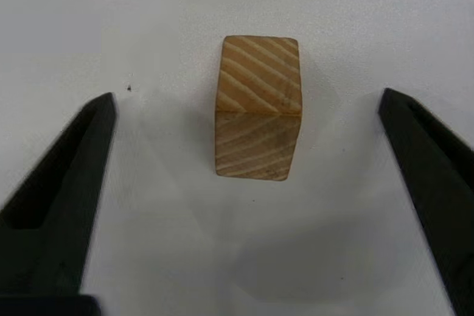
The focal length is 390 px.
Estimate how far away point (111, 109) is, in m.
0.12
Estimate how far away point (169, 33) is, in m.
0.13
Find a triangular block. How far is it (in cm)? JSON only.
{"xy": [260, 106], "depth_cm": 11.1}
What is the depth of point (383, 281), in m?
0.14
